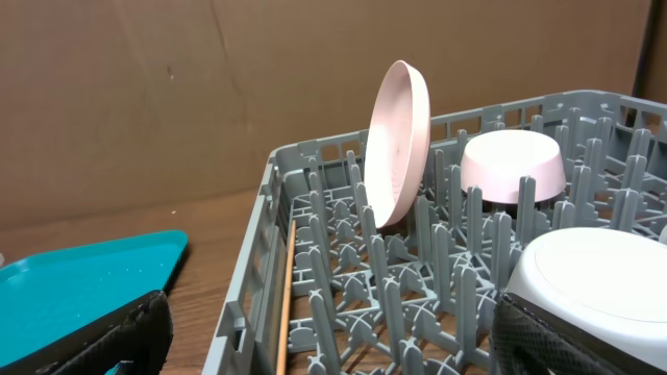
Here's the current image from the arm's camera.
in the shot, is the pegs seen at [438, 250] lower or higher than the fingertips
The pegs seen at [438, 250] is higher in the shot.
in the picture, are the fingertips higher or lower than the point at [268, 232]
In the picture, the fingertips appear lower than the point at [268, 232].
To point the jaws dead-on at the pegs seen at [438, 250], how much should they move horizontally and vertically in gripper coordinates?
Move the gripper 90 millimetres to the right and 98 millimetres down.
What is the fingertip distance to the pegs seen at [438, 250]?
213 millimetres from the fingertips.
